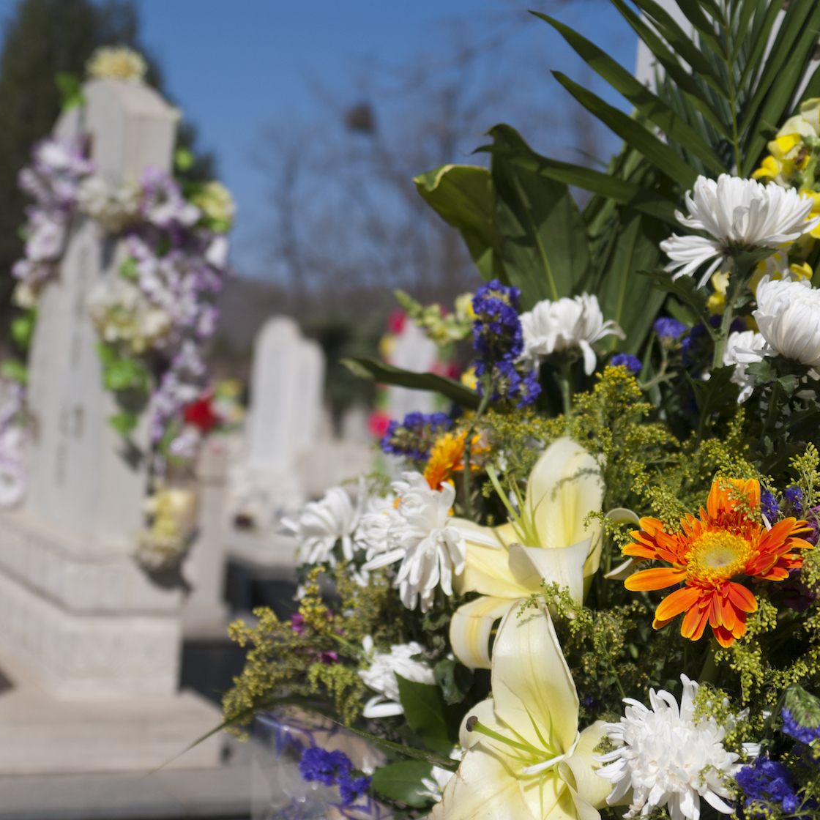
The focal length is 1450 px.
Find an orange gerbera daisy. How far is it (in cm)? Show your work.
Pixel: (715, 559)
Endpoints: (654, 614), (795, 519)
Apparent size = √((795 − 654)² + (614 − 519)²) = 170 px
Physical size ≈ 9.8 cm
Depth = focal length × physical size / apparent size = 1450 × 9.8 / 170 = 83.6 cm
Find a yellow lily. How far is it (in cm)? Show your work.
Pixel: (531, 548)
Endpoints: (455, 655), (593, 459)
Apparent size = √((593 − 455)² + (655 − 459)²) = 240 px
Physical size ≈ 15.3 cm
Depth = focal length × physical size / apparent size = 1450 × 15.3 / 240 = 92.4 cm
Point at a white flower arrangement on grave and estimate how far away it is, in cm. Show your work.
Pixel: (136, 301)
Endpoints: (98, 52), (173, 567)
Apparent size = √((173 − 98)² + (567 − 52)²) = 520 px
Physical size ≈ 103.1 cm
Depth = focal length × physical size / apparent size = 1450 × 103.1 / 520 = 287.5 cm
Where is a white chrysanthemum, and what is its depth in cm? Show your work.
Pixel: (735, 222)
Endpoints: (661, 246), (811, 200)
Apparent size = √((811 − 661)² + (246 − 200)²) = 157 px
Physical size ≈ 9.8 cm
Depth = focal length × physical size / apparent size = 1450 × 9.8 / 157 = 90.5 cm
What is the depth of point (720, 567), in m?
0.83
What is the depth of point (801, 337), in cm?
85.1
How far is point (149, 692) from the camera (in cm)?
273.2
